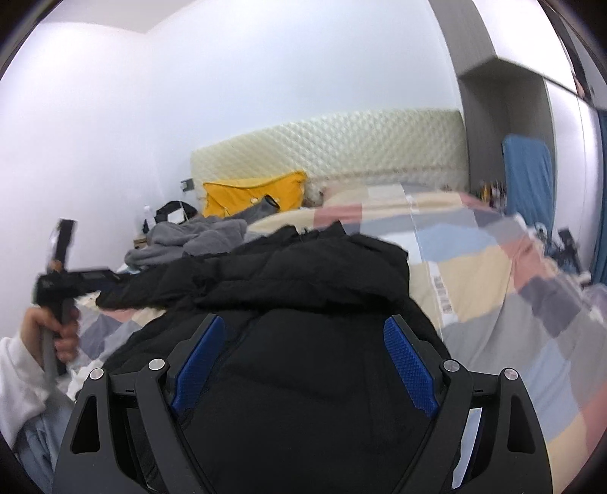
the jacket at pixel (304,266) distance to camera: 41 centimetres
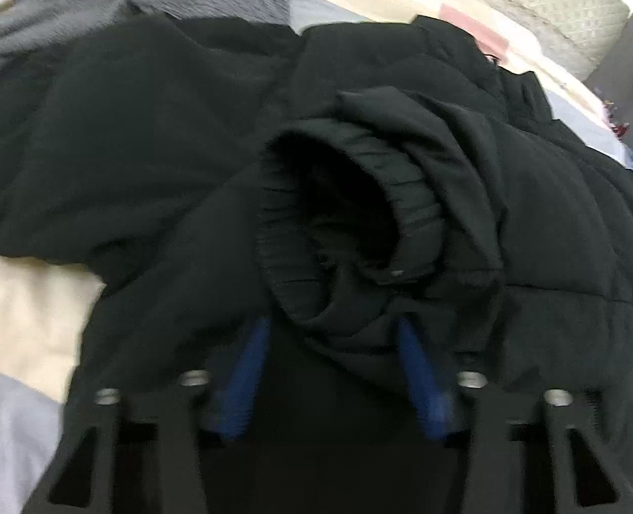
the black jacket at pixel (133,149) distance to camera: 13 centimetres
